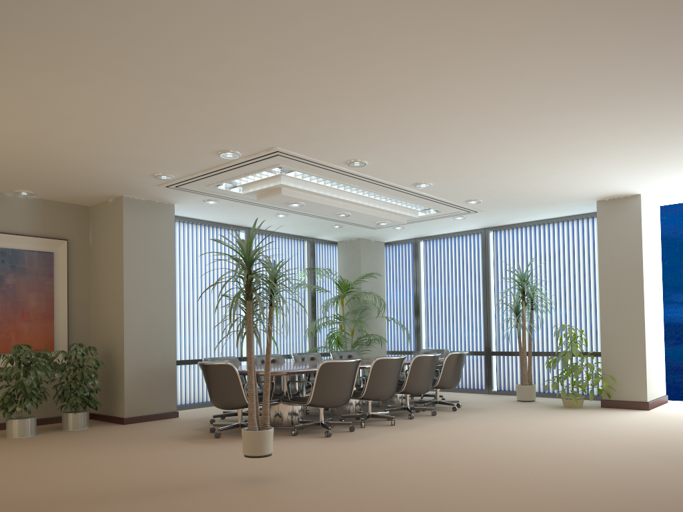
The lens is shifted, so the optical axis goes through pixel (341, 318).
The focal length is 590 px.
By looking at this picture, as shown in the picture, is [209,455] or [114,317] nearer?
[209,455]

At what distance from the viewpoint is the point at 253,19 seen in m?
3.54

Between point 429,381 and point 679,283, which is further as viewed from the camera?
point 679,283

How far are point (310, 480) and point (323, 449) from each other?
1257 mm

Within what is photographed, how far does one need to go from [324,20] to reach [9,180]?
5.16 m

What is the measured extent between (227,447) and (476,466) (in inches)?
99.8

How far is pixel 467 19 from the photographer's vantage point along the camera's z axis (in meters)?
3.59

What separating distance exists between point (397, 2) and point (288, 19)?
659 millimetres

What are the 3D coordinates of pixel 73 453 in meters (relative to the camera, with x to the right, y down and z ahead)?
(-2.68, 1.34, 5.88)

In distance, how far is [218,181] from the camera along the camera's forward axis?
722 centimetres

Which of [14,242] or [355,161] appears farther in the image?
[14,242]

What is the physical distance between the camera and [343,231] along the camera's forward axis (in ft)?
35.7

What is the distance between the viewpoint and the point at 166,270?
327 inches

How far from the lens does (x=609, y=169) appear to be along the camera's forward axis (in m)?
7.00

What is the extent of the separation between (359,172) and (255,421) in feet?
11.7

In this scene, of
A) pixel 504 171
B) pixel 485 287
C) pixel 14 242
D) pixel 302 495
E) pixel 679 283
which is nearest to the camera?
pixel 302 495

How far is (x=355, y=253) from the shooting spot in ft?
38.4

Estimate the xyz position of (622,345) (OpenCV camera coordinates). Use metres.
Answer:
(4.03, 0.38, 8.43)

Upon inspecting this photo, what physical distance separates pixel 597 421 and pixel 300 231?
5991 mm

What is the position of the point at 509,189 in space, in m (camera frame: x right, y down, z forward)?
(2.25, -1.73, 7.90)

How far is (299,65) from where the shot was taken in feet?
13.6

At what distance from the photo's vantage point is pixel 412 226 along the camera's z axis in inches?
412

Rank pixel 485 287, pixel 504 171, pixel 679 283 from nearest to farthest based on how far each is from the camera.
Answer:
pixel 504 171 < pixel 485 287 < pixel 679 283
